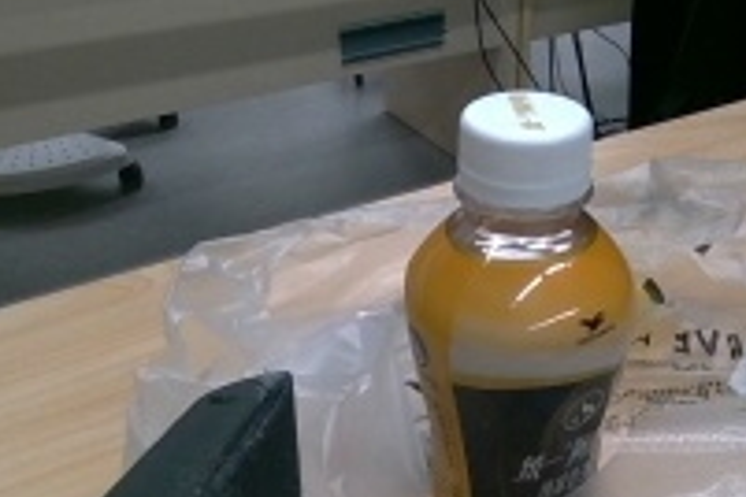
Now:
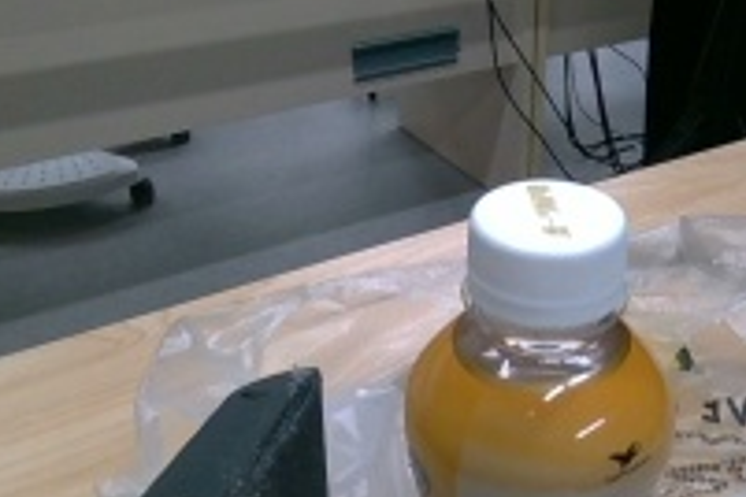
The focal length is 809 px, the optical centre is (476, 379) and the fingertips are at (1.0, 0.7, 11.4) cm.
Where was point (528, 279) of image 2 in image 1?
[509, 165]
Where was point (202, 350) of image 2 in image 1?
[218, 273]
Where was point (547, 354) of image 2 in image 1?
[527, 242]
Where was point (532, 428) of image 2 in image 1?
[513, 299]
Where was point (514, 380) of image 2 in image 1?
[498, 261]
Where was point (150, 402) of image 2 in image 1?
[176, 308]
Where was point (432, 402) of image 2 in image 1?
[427, 283]
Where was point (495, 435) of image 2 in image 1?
[482, 307]
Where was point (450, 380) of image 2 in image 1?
[444, 262]
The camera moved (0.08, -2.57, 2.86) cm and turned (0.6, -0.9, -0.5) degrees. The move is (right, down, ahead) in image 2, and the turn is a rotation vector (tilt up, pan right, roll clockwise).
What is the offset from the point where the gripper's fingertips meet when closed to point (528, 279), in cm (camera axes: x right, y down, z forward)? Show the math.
In image 1: (509, 165)
Lens distortion: small
With the camera's turn undone = (509, 165) rotated by (-0.6, 0.9, 0.5) degrees = (523, 174)
Shift in y = 174 - 279 = -105 px
Pixels from centre = 174 - 379 = -205 px
Depth = (focal length * move down - pixels from centre * move ahead) / shift = (809 * (-2.57) - (-205) * 2.86) / (-105) = (-2079.13 - (-586.3)) / (-105) = -1492.83 / (-105) = 14.2 cm
Right of the camera = (x - centre x) * depth / focal length = (528 - 476) * 14.2 / 809 = 0.9 cm
Down from the camera = (y - centre y) * depth / focal length = (279 - 379) * 14.2 / 809 = -1.8 cm
Offset = (right, down, depth) - fingertips = (0.9, -1.8, 14.2) - (1.0, 0.7, 11.4) = (-0.1, -2.5, 2.8) cm
Between the fingers? no
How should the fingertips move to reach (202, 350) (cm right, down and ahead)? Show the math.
In image 1: (218, 273)
Lens distortion: small
With the camera's turn undone = (218, 273) rotated by (-0.6, 0.9, 0.5) degrees = (233, 280)
Shift in y = 280 - 350 = -70 px
Pixels from centre = 280 - 379 = -99 px
Depth = (focal length * move down - pixels from centre * move ahead) / shift = (809 * (-2.57) - (-99) * 2.86) / (-70) = (-2079.13 - (-283.14)) / (-70) = -1795.99 / (-70) = 25.7 cm
Right of the camera = (x - centre x) * depth / focal length = (202 - 476) * 25.7 / 809 = -8.7 cm
Down from the camera = (y - centre y) * depth / focal length = (350 - 379) * 25.7 / 809 = -0.9 cm
Offset = (right, down, depth) - fingertips = (-8.7, -0.9, 25.7) - (1.0, 0.7, 11.4) = (-9.7, -1.6, 14.3) cm
Between the fingers? no
